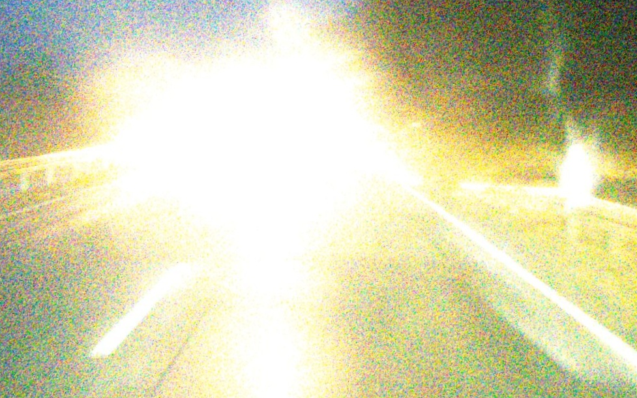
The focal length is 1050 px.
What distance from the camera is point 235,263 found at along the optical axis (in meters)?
10.8

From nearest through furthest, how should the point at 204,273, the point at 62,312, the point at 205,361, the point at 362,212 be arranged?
1. the point at 205,361
2. the point at 62,312
3. the point at 204,273
4. the point at 362,212

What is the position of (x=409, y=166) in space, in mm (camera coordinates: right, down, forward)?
(2543, -852, 29255)

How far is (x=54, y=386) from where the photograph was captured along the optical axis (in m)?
6.14

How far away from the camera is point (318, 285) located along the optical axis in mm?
9478

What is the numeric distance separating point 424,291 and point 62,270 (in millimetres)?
3524

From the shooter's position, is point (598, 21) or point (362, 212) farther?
point (598, 21)

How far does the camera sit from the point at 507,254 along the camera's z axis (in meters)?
12.1

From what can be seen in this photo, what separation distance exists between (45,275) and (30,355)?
330 cm

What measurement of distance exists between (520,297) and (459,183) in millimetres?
13645

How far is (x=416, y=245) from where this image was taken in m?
12.9

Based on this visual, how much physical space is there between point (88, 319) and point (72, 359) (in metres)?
1.19

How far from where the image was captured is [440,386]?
20.4ft

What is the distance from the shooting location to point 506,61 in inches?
1537

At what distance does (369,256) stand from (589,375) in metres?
5.55

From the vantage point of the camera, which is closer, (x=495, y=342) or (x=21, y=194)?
(x=495, y=342)

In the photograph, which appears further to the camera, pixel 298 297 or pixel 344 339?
pixel 298 297

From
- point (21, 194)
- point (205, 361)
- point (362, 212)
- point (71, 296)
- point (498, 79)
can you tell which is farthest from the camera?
point (498, 79)

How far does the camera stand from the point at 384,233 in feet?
45.3

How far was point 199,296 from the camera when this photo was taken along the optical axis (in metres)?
8.95

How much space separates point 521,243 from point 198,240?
13.0 ft

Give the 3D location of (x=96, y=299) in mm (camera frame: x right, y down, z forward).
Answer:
(-1890, 815, 9150)

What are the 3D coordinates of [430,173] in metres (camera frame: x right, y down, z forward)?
(2.78, -0.61, 26.03)
